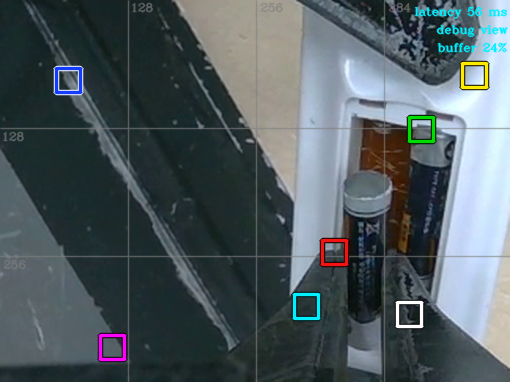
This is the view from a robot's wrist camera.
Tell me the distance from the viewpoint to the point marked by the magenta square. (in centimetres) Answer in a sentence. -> From the look of it, the point marked by the magenta square is 35.5cm from the camera.
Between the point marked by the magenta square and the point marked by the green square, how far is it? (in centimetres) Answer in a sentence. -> Taking depth into account, the point marked by the green square and the point marked by the magenta square are 25.9cm apart.
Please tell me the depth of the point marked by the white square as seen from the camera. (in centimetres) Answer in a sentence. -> The distance between the camera and the point marked by the white square comes out to 10.1cm.
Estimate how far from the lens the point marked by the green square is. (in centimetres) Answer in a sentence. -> The distance between the lens and the point marked by the green square is 13.3cm.
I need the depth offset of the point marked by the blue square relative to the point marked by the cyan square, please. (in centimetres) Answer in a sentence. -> The offset in depth of the point marked by the blue square relative to the point marked by the cyan square is 22.8cm.
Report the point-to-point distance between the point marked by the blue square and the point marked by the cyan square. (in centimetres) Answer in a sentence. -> The real-world distance between the point marked by the blue square and the point marked by the cyan square is approximately 25.6cm.
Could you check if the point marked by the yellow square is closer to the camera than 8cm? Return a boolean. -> false
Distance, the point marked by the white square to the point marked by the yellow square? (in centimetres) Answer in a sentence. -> A straight line from the point marked by the white square to the point marked by the yellow square would be 4.8cm long.
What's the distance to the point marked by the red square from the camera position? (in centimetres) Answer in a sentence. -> The distance from the camera to the point marked by the red square is 14.0cm.
